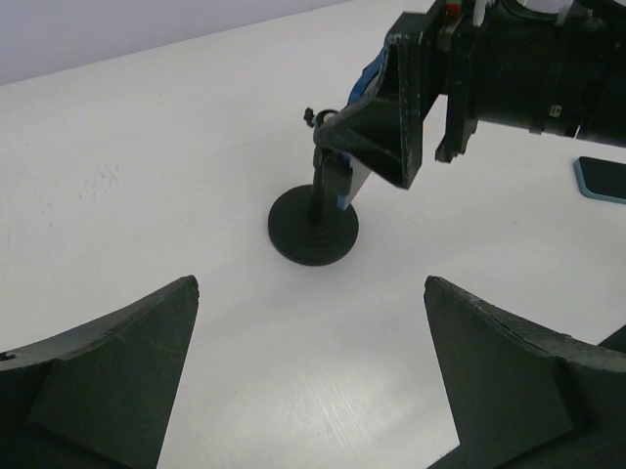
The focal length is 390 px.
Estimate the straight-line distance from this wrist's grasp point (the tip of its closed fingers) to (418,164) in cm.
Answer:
12.5

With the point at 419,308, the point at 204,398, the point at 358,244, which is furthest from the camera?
the point at 358,244

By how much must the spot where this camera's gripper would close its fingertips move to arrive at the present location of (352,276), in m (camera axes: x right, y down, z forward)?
(0.045, 0.024, 0.303)

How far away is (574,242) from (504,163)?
5.70 inches

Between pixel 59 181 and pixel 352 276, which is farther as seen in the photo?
pixel 59 181

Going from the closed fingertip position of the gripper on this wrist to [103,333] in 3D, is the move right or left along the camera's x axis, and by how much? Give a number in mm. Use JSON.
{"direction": "left", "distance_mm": 48}

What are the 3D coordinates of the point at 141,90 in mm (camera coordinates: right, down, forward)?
(-263, -227, 573)

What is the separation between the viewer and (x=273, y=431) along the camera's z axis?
0.366 meters

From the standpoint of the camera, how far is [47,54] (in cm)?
56.2

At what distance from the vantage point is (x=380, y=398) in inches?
15.30

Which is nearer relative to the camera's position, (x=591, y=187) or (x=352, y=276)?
(x=352, y=276)

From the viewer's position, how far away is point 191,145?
52.9cm

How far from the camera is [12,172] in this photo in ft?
1.592

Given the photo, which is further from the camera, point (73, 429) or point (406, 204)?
point (406, 204)

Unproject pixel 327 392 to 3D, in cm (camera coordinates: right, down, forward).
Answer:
(1.2, 15.3, 38.7)

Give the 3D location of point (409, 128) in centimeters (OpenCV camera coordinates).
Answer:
(5.0, -6.0, 20.6)

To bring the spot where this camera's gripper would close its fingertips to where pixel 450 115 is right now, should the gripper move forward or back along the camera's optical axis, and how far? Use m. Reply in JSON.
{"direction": "forward", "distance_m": 0.059}

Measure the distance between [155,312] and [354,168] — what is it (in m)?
0.225

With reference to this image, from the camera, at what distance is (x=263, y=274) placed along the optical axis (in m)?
0.444

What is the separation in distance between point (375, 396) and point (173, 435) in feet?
0.650

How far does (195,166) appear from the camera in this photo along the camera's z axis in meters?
0.512

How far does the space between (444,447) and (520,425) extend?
0.345 metres

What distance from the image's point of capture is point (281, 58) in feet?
2.077

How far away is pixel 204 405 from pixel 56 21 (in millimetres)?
559

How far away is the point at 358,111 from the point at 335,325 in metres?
0.258

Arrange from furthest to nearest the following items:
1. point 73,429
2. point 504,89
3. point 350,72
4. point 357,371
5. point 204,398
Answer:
point 350,72
point 357,371
point 204,398
point 504,89
point 73,429

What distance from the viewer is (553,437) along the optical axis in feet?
0.225
